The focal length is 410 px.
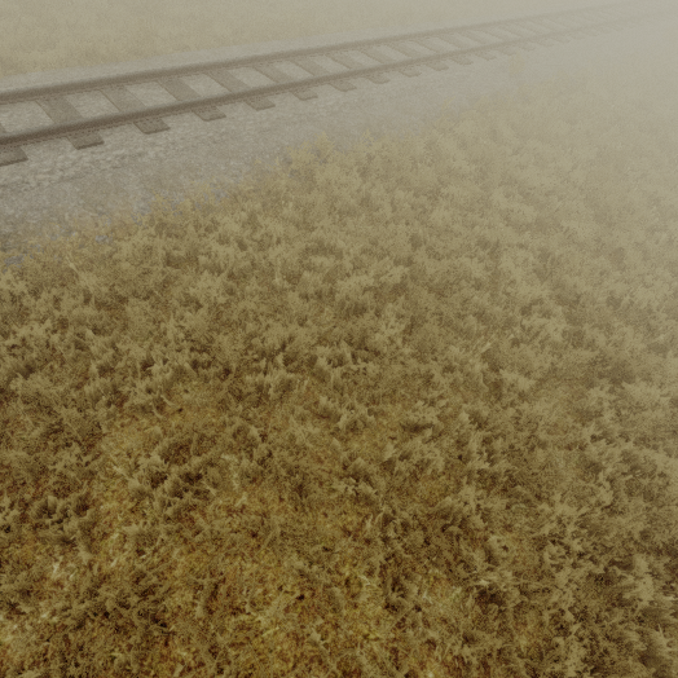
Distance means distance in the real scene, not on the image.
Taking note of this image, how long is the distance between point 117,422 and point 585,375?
21.6 ft

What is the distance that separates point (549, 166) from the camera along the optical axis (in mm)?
9936

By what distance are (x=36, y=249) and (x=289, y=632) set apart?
5686 millimetres

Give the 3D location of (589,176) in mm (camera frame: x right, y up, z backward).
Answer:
(5483, 3572, -9486)

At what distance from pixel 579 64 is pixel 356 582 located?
18147mm

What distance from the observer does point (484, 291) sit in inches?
268

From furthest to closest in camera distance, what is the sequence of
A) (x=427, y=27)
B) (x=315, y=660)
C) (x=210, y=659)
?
(x=427, y=27), (x=315, y=660), (x=210, y=659)

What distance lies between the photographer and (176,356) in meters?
5.31

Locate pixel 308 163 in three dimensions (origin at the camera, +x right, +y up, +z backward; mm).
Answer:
(-643, 3565, -8466)

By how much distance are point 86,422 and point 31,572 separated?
1461mm

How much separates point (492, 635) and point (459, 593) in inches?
21.9

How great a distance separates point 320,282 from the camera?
6.30 meters

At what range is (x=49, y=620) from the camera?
3526mm

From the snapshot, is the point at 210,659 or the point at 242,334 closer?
the point at 210,659

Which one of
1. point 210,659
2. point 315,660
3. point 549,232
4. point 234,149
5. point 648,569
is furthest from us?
point 549,232

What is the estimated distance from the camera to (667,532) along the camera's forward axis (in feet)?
15.0

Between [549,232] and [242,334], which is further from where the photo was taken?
[549,232]

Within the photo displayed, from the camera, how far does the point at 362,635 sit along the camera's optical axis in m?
3.89

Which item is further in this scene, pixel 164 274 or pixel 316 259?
pixel 316 259

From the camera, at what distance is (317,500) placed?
4551 millimetres

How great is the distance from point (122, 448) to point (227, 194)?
4816 mm

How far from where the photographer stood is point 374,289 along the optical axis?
272 inches

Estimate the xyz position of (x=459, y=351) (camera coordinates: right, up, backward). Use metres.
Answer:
(1.78, -0.19, -6.27)
